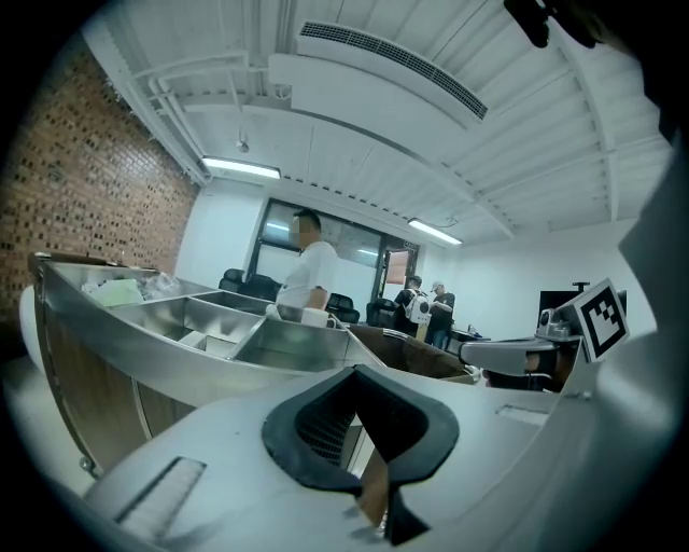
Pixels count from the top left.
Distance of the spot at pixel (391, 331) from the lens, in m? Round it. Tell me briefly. About 0.7 m from the camera.
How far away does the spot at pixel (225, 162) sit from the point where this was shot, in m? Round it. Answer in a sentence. That's 1.6 m.
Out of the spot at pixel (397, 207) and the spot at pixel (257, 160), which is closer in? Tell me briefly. Looks like the spot at pixel (257, 160).
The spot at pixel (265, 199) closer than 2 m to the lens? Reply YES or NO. NO
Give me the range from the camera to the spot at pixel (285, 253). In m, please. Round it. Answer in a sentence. The depth is 3.0 m.
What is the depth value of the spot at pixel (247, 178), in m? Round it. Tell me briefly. Roughly 2.4 m from the viewpoint.
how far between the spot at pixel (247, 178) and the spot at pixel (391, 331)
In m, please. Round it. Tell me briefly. Somewhere around 3.3 m.
